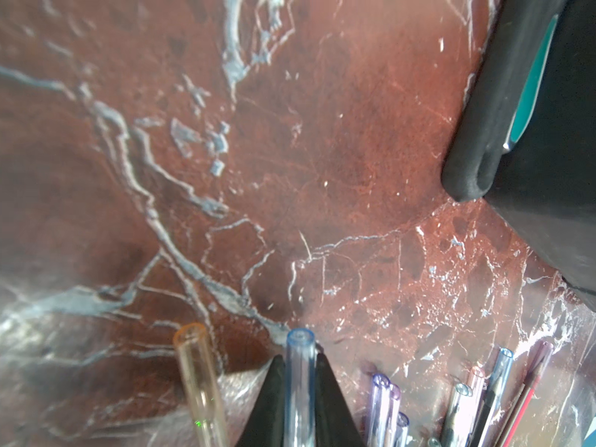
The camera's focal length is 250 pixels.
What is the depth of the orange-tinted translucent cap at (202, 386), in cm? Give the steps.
Physical span ≈ 1.1 cm
Edges: (185, 390), (217, 383)
Span in pixels = sqrt((217 - 185)^2 + (390 - 383)^2) = 33 px
Distance = focal length * physical span / span in pixels = 250 * 1.1 / 33 = 8.3 cm
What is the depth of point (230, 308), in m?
0.088
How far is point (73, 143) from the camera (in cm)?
6.0
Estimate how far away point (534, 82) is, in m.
0.133
